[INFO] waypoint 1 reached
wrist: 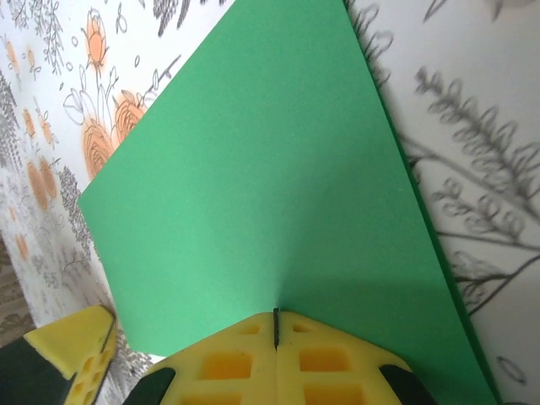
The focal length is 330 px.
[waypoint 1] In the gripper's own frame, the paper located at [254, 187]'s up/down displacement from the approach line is 0.04 meters up.
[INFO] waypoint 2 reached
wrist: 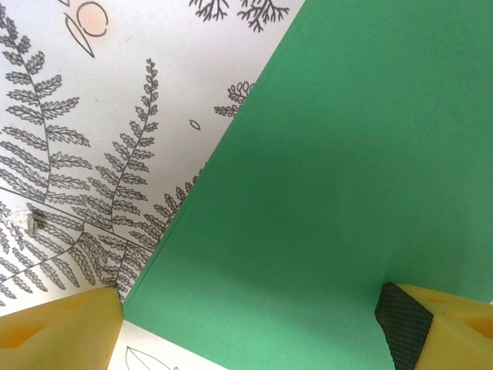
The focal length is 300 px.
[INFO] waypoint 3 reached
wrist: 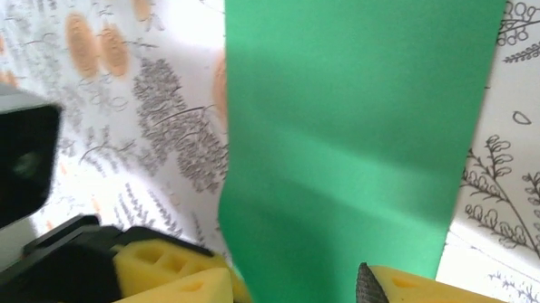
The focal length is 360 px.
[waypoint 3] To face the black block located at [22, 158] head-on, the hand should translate 0.09 meters to the left and 0.02 meters up.
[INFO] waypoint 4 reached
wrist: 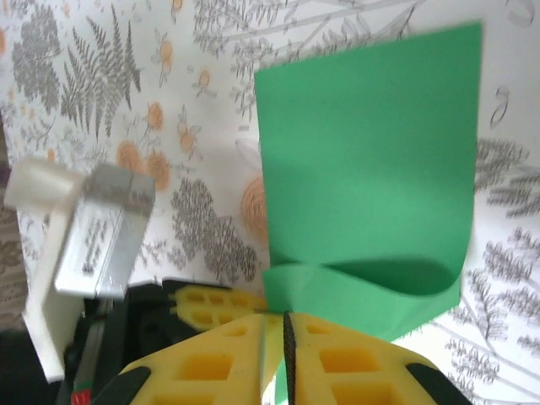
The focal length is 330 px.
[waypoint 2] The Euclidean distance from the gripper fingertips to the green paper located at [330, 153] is 0.05 meters.
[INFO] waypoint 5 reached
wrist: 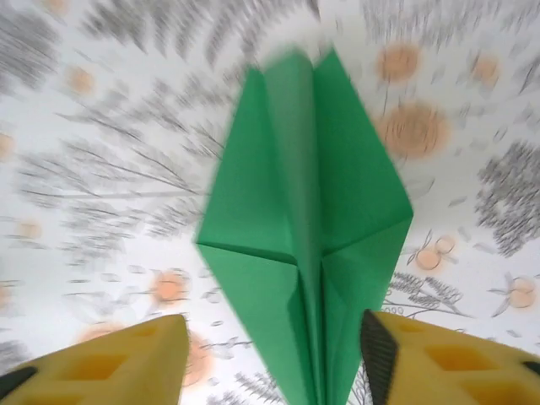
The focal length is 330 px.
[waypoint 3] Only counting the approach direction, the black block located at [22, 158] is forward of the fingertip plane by 0.03 meters.
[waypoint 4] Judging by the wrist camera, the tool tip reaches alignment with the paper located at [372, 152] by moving up.
